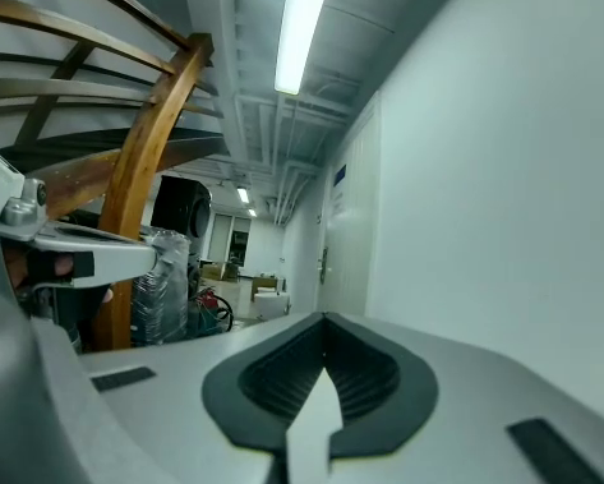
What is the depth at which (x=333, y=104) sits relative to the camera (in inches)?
46.88

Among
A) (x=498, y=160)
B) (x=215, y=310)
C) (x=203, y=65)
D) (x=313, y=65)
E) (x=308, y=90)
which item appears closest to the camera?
(x=498, y=160)

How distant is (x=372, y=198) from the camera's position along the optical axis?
848 millimetres

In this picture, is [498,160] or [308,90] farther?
[308,90]

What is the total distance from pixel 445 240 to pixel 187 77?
4.414 feet

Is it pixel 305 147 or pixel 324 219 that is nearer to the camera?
pixel 324 219

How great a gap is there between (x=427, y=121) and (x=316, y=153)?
5.485 feet

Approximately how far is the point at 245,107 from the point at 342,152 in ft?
3.75

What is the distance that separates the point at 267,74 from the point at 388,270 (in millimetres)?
1646

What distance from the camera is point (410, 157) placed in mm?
581

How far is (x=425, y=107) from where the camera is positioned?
0.49 m

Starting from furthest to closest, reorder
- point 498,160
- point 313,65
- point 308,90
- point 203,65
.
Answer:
point 308,90, point 313,65, point 203,65, point 498,160

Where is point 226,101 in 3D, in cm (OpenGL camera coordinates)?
(-66.3, 115.1, -135.4)

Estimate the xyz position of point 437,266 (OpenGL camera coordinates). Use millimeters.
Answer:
(353, -71, -439)

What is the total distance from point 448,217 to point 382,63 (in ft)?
3.46

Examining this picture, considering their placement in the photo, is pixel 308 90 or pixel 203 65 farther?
pixel 308 90

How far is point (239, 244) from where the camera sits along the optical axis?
4.21 m

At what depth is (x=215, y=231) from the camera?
412.0 cm

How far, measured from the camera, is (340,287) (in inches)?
44.81

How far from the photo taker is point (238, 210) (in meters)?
3.91

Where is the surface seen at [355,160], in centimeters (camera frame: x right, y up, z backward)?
(32.6, 50.4, -109.8)

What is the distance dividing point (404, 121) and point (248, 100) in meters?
1.28

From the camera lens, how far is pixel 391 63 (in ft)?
2.30
